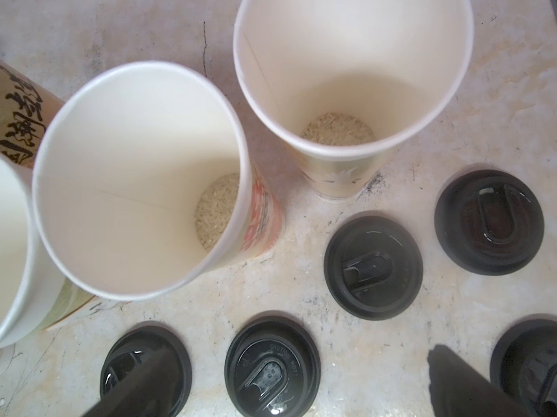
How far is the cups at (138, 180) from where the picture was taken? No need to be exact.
Around 16 cm.
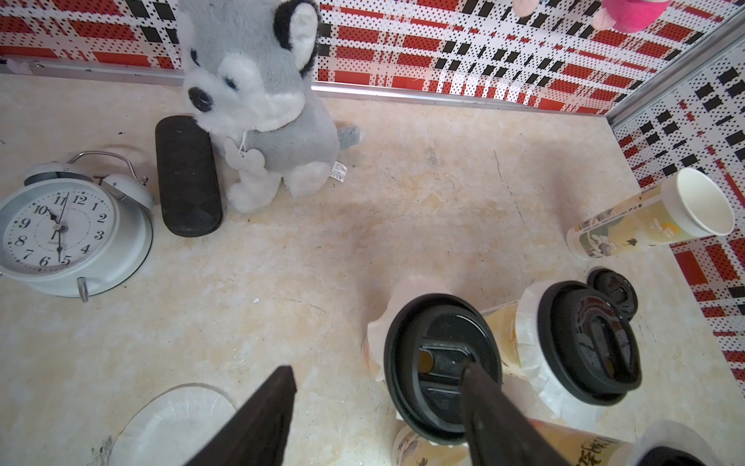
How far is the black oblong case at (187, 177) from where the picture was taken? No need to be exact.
Around 32 cm.
